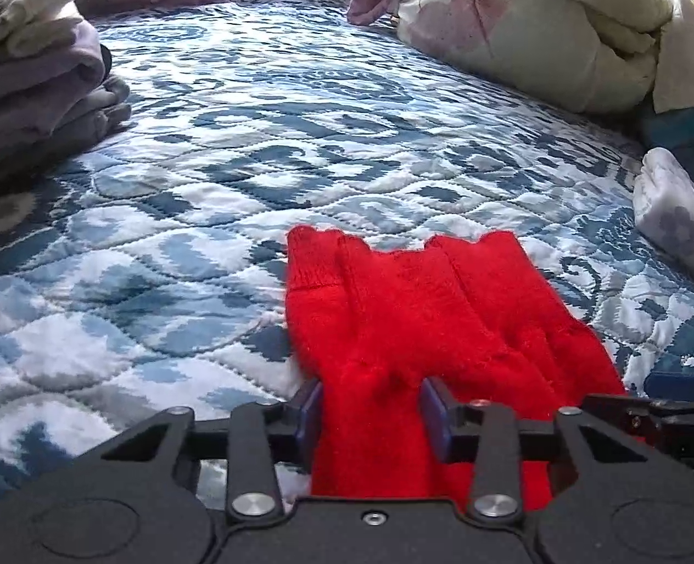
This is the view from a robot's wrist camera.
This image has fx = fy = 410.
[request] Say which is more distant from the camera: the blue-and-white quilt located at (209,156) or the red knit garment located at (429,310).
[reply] The blue-and-white quilt
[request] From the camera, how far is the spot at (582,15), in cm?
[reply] 54.5 cm
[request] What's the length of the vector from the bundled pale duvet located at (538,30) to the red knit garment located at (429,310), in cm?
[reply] 70.1 cm
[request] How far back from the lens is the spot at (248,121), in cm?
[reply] 33.4 cm
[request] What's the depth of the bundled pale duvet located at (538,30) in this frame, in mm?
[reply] 588 mm
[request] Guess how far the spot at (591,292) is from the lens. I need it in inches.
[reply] 10.4 in
